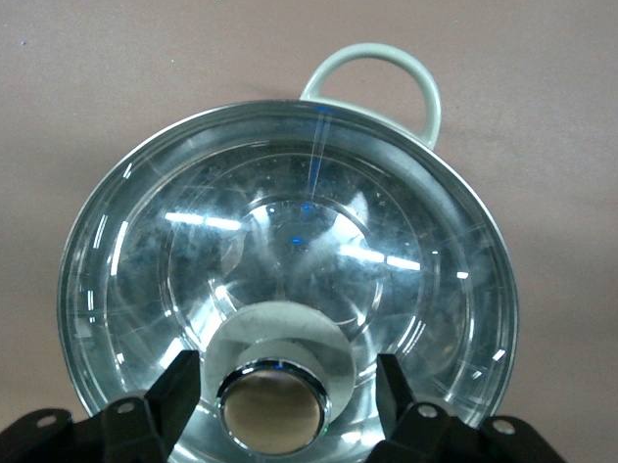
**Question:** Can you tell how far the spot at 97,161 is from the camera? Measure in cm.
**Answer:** 31.7

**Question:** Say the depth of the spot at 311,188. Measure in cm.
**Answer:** 20.9

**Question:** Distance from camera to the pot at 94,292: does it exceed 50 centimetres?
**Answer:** Nope

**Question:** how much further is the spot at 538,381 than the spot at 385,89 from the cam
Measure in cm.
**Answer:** 4.5

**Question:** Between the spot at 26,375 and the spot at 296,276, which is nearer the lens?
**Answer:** spot at 296,276

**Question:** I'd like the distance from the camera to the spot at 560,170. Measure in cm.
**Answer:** 30.5

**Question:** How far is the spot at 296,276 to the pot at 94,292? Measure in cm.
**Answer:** 10.9

